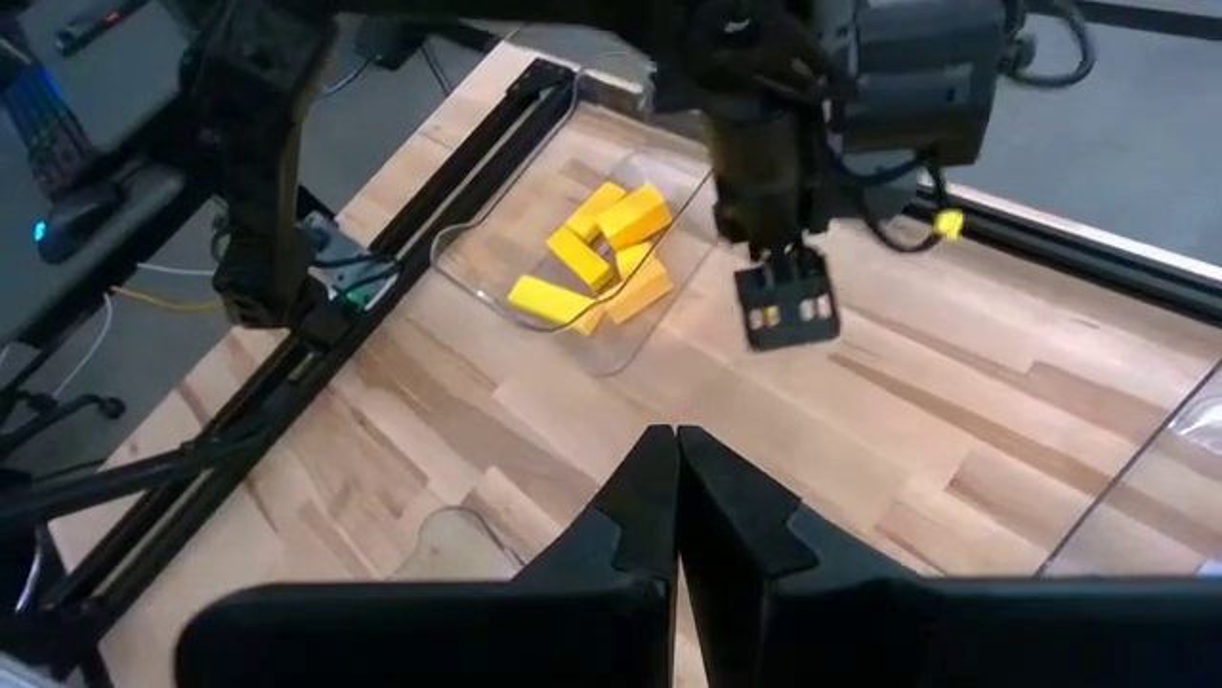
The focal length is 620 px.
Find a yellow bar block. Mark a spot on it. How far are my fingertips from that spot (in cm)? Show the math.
Where the fingertips would meet: at (684, 452), depth ≈ 10.9 cm
Yellow bar block: at (583, 220), depth ≈ 59.2 cm
Forward = object depth - fingertip depth = 59.2 - 10.9 = 48.3 cm
Right of the fingertips ≈ -4.9 cm
Down from the fingertips ≈ -13.8 cm
Total distance = √(forward² + right² + down²) = √(48.3² + (-4.9)² + (-13.8)²) = 50.5 cm
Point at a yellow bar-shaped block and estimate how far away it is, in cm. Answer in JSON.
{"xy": [545, 299], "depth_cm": 56.4}
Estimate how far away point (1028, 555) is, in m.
0.373
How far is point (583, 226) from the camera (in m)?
0.589
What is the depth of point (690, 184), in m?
0.594
